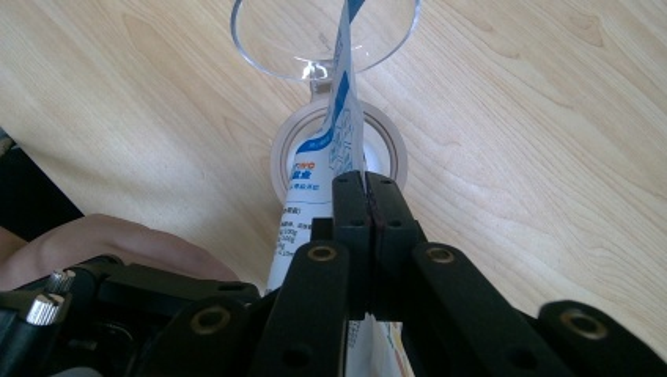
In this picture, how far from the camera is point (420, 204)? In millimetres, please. 288
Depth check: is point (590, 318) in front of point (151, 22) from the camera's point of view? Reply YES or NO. YES
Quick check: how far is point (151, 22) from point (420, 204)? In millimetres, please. 279
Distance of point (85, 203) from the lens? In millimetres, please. 283
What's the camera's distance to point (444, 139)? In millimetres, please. 293
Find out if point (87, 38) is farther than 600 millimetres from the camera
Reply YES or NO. NO
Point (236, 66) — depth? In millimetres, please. 292
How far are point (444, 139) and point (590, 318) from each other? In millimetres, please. 249
